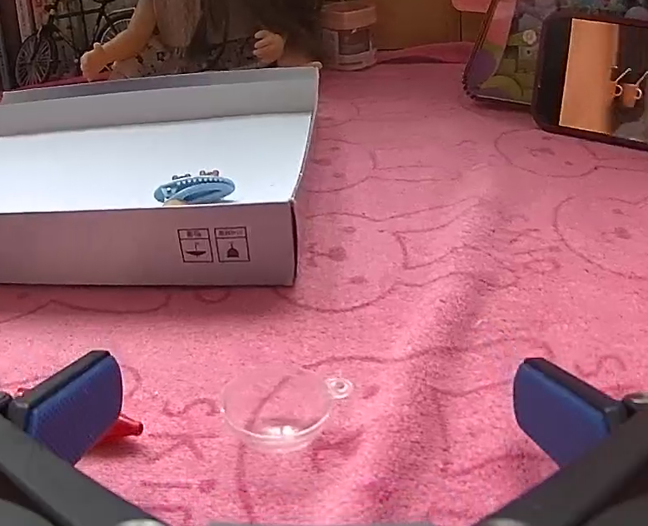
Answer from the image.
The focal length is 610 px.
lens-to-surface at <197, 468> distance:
16 centimetres
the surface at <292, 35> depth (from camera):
48 centimetres
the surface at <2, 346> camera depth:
21 centimetres
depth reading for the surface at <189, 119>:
43 centimetres
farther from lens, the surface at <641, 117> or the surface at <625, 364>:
the surface at <641, 117>
